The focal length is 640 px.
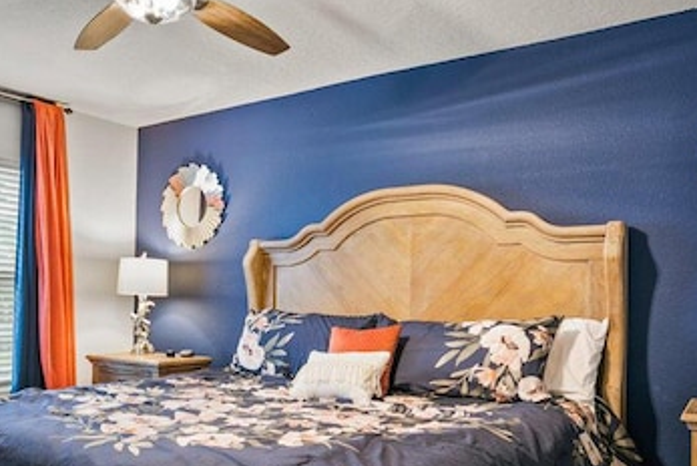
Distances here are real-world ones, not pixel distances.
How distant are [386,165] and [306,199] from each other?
1.96 ft

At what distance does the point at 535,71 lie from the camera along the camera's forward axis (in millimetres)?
3404

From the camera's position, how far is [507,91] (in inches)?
137

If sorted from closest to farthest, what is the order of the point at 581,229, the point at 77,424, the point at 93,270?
the point at 77,424, the point at 581,229, the point at 93,270

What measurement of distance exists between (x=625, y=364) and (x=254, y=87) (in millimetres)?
2621

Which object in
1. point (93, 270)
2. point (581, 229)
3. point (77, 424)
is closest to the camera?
point (77, 424)

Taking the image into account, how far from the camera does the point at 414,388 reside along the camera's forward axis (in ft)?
9.16

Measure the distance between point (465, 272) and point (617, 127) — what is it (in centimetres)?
96

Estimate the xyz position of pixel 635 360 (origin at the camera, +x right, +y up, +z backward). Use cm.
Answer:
(130, -59, -300)

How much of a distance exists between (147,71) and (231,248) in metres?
1.27

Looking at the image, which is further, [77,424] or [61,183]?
[61,183]

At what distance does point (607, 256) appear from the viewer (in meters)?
2.97

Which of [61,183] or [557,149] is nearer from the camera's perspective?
[557,149]

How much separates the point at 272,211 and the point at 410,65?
1.27 meters

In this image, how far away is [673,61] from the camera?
308cm

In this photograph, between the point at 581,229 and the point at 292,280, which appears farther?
the point at 292,280

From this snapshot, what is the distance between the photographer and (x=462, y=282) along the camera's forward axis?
335cm

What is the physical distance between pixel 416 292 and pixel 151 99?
86.7 inches

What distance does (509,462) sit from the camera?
5.92 feet

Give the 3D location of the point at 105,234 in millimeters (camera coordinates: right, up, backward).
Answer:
(-1818, -11, -4683)

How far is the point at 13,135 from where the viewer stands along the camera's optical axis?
411 cm

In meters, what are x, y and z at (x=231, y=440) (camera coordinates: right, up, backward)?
(-0.33, -0.59, -1.75)

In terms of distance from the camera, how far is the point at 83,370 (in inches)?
175
